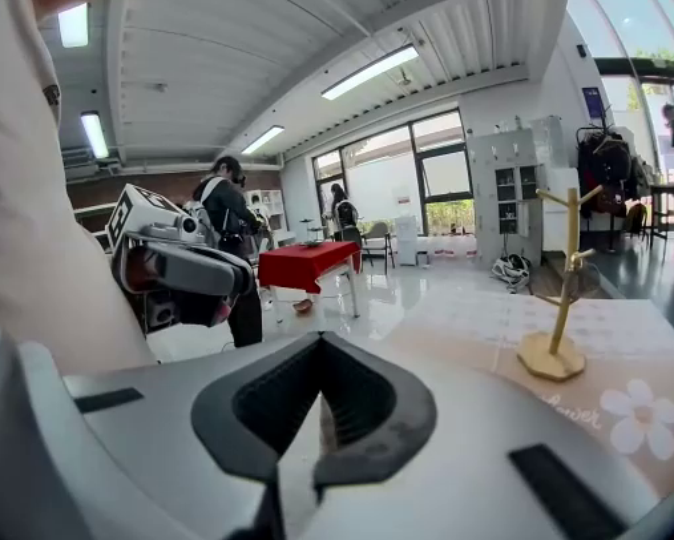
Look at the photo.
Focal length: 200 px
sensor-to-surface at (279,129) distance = 8.6 feet
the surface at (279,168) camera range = 15.8 feet
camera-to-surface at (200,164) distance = 11.2 feet
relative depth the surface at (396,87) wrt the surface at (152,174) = -1.7 feet
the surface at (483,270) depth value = 8.4 feet
